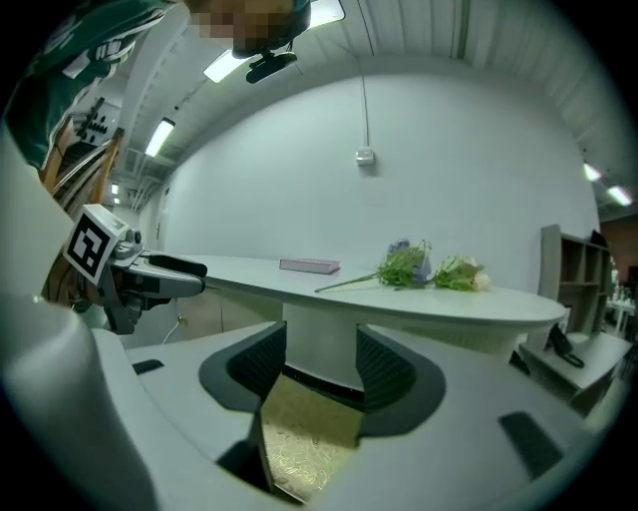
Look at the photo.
Question: How far off is the surface at column 198, row 209 from whoever took this picture in cm? Leave out the unit.
Answer: 134.3

Question: What's the camera depth reading for the surface at column 274, row 128 in cm? Leave out the unit.
Answer: 96.4

Question: Let me know the depth of the surface at column 442, row 212. In cm, please. Leave out the unit.
Answer: 54.3

Question: What's the 3D distance the surface at column 274, row 128 to the surface at column 221, row 207 in cm? Leave out the unit.
Answer: 78.9

